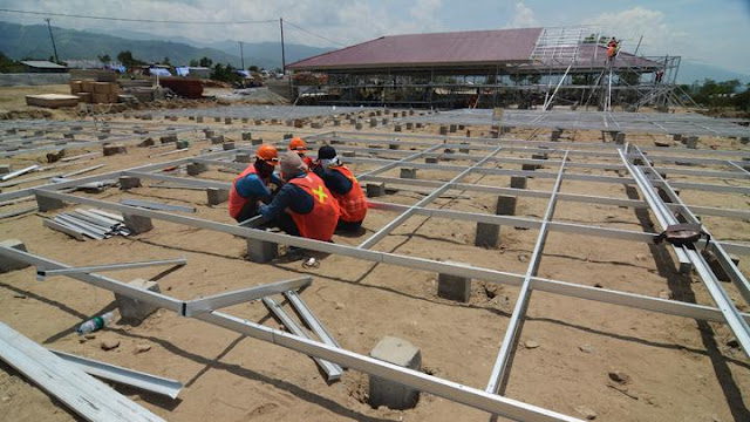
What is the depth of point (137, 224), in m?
4.441
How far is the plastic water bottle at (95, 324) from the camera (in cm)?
271.4
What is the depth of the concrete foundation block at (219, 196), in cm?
541.4
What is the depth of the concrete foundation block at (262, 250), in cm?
372.1
